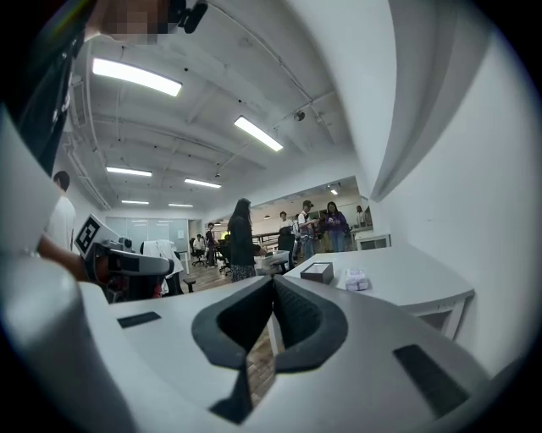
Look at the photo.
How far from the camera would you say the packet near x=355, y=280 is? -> 0.486m
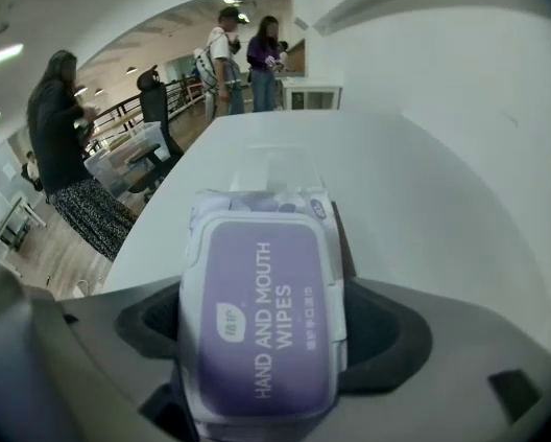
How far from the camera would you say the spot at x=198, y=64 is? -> 1.020m
